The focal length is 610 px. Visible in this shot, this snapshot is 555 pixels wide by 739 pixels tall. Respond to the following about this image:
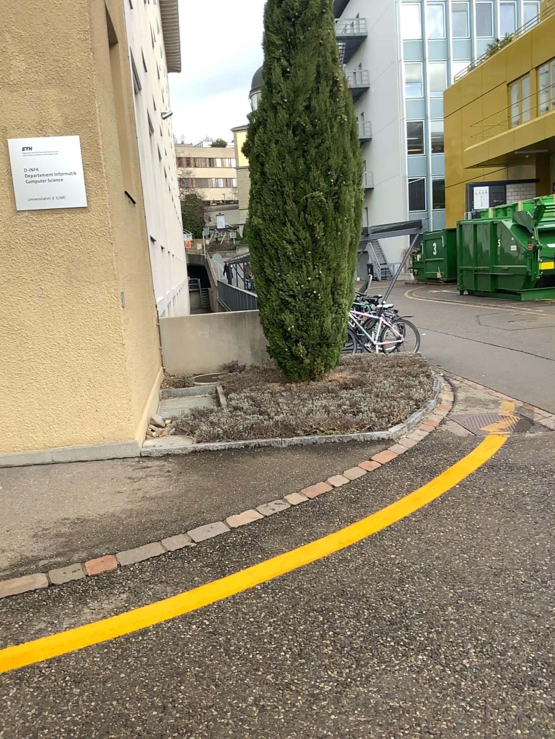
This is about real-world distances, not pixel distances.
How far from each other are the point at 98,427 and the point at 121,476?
1.88ft

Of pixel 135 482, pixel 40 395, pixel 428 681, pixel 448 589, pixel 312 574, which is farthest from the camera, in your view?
pixel 40 395

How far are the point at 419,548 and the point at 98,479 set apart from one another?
2.32 metres

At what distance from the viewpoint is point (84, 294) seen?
4.65 metres

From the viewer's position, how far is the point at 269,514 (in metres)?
3.78

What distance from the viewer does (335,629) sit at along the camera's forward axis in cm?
258

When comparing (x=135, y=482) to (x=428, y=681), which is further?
(x=135, y=482)

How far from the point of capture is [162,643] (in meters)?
2.52

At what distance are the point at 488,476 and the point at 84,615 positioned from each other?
2.74 metres

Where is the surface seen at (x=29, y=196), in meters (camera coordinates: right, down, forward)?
(-1.80, -1.21, 4.48)

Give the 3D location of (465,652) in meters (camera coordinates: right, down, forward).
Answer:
(0.74, 1.14, 2.40)

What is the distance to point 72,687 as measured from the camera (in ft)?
7.48

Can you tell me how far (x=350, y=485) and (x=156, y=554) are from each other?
1465 mm

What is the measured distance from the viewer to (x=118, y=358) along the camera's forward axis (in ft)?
15.7

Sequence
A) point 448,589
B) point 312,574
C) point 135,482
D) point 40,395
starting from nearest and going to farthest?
point 448,589 < point 312,574 < point 135,482 < point 40,395

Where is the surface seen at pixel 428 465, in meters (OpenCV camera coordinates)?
(1.10, 0.75, 4.46)

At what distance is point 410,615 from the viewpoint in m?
2.66

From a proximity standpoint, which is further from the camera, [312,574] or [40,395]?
[40,395]

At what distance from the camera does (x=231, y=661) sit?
2396 millimetres

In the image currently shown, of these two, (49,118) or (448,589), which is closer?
(448,589)

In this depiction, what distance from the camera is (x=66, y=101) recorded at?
177 inches

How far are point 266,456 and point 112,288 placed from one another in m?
1.75

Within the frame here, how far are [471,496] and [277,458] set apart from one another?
1.49 m
